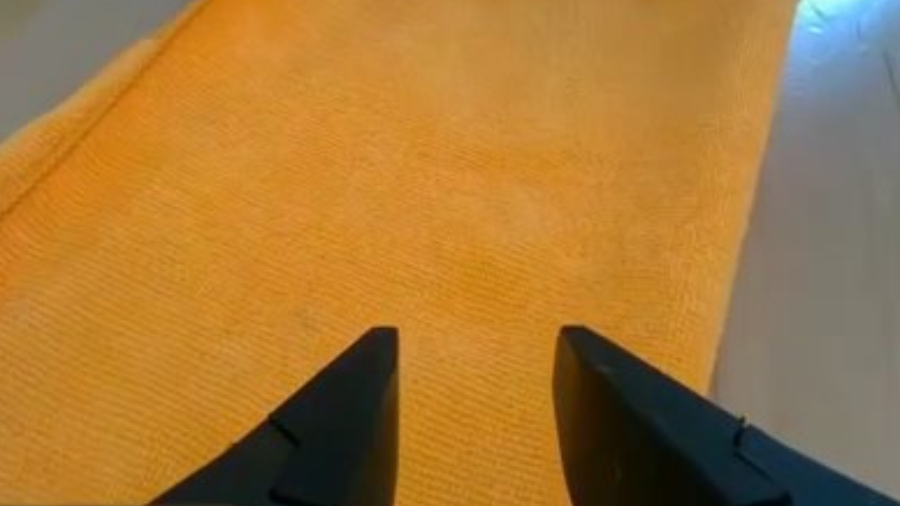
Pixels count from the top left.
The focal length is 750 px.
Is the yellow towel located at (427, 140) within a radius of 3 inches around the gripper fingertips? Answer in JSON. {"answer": false}
